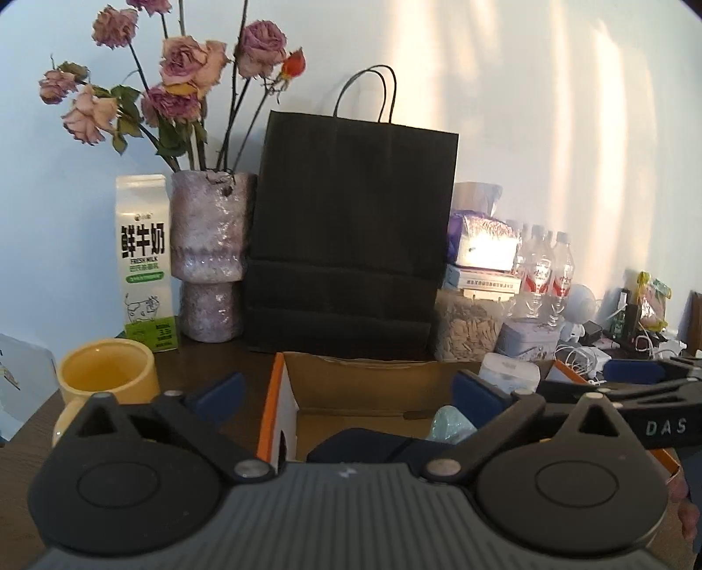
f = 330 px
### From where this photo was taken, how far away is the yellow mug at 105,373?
248 mm.

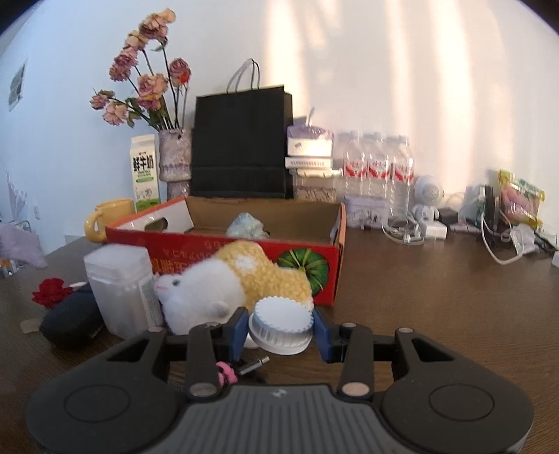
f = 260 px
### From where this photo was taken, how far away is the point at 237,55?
608 mm.

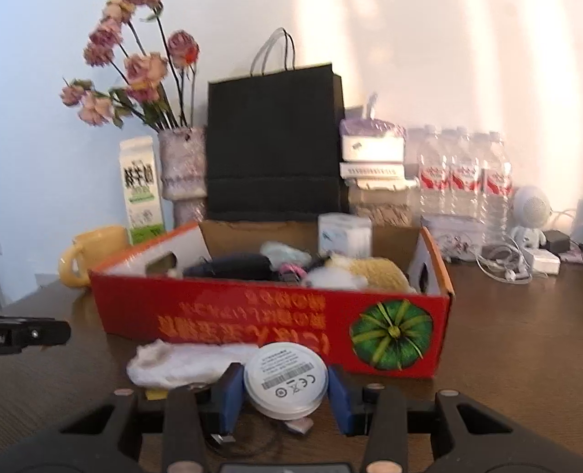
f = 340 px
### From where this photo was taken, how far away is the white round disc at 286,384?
123 mm.

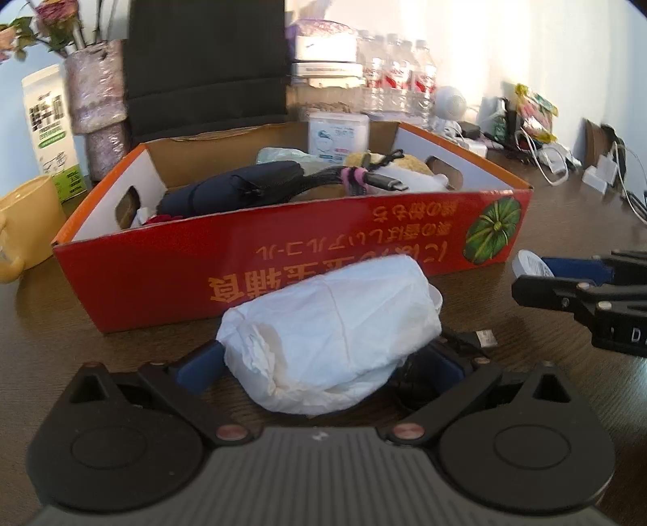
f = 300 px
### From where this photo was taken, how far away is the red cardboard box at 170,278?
151 mm.

